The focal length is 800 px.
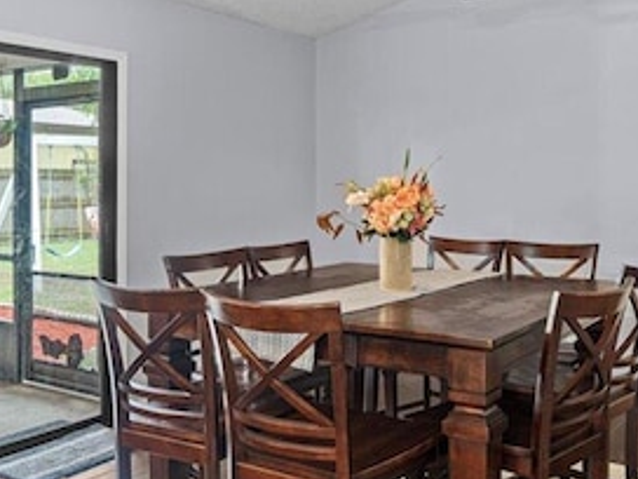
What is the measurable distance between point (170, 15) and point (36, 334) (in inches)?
76.2

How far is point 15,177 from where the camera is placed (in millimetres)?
4119

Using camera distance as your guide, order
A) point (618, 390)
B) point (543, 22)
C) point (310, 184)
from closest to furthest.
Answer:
point (618, 390)
point (543, 22)
point (310, 184)

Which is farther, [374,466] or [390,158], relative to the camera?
[390,158]

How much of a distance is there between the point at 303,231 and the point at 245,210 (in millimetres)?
672

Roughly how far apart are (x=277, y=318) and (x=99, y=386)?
109 inches

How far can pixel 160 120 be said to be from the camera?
15.3 ft

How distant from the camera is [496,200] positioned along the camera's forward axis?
17.0 feet

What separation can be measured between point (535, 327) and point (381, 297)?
0.67 m

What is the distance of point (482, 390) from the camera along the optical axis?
2.10m

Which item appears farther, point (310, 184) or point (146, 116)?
point (310, 184)

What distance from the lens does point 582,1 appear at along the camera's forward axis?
4.73 meters

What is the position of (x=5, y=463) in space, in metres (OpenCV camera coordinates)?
(-1.45, 1.04, 3.91)

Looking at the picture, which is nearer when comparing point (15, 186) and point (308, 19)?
point (15, 186)

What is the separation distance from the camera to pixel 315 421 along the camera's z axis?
2070mm

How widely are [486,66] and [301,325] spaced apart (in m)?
3.60

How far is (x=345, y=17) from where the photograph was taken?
5.57m

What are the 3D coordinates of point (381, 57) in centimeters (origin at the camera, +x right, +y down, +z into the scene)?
(45, -130, 560)

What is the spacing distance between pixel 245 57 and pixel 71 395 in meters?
2.35

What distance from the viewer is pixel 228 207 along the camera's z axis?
17.0 feet

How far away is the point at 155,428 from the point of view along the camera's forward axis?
96.6 inches

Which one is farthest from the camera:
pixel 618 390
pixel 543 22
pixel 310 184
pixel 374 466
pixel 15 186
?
pixel 310 184

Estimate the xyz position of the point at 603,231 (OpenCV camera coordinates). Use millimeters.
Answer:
(1736, -51, 4741)
